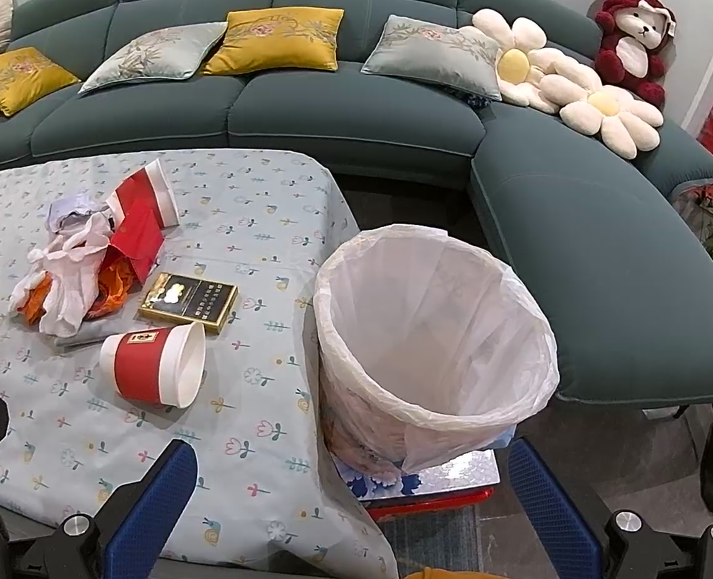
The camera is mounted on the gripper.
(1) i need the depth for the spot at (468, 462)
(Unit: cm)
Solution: Around 52 cm
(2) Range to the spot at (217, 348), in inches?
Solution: Around 13 in
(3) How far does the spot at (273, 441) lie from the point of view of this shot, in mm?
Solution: Around 286 mm
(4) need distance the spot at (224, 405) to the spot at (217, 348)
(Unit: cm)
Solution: Around 6 cm
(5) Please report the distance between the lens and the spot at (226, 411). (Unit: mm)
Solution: Around 298 mm
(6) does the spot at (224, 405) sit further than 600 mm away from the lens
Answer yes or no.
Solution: No
